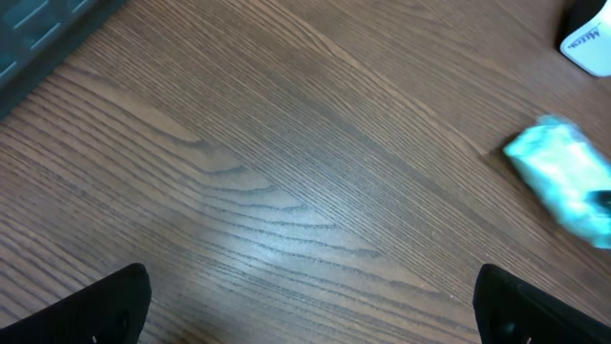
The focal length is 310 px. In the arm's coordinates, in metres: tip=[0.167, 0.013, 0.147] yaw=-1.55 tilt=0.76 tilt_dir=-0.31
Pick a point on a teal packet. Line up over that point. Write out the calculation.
Teal packet: at (563, 167)
Where the gripper would land: (243, 264)
Gap right in the image: about 0.314 m
Gap up in the image: about 0.096 m
Image right, in the arm's axes = (cos(yaw), sin(yaw)) = (cos(-1.55), sin(-1.55)) = (0.021, -1.000)
Image up, in the arm's axes = (-sin(yaw), cos(yaw)) = (1.000, 0.021)
Move = gap right * image right + gap up * image up = 0.314 * (0.021, -1.000) + 0.096 * (1.000, 0.021) = (0.103, -0.312) m
Target = tip + move = (0.167, 0.013) + (0.103, -0.312) = (0.270, -0.299) m
Distance to move = sqrt(0.103^2 + (-0.312)^2) = 0.329 m
Lined up to begin with (within 0.02 m)? 0.329 >= 0.02, so no
